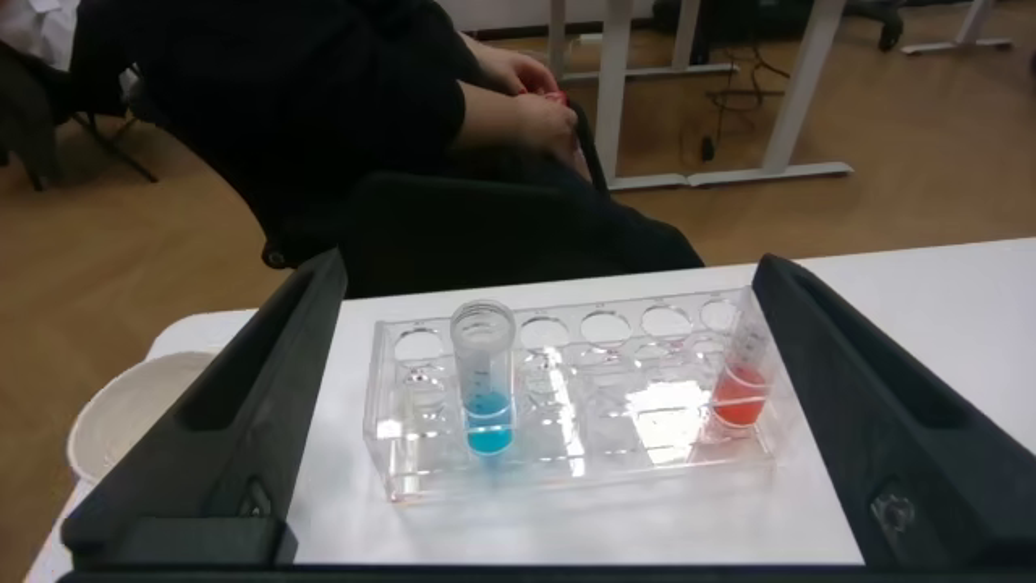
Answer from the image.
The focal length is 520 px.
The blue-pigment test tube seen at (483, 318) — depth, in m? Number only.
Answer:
0.250
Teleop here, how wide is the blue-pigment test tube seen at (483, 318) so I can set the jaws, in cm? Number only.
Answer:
2.7
